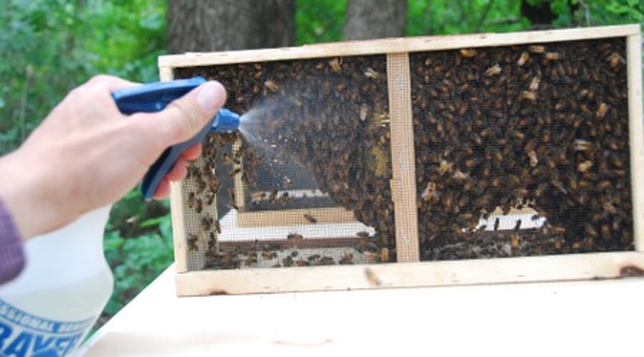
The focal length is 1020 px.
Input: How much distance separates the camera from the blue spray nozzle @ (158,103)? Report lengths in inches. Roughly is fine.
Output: The depth is 29 in.
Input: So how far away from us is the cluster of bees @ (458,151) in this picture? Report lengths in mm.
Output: It's roughly 904 mm from the lens.
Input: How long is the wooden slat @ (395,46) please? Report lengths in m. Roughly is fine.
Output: close to 0.42 m
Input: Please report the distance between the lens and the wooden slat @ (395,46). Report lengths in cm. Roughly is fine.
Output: The wooden slat @ (395,46) sits about 89 cm away.
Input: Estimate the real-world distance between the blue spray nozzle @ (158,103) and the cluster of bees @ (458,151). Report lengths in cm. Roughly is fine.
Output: Around 30 cm, point to point.
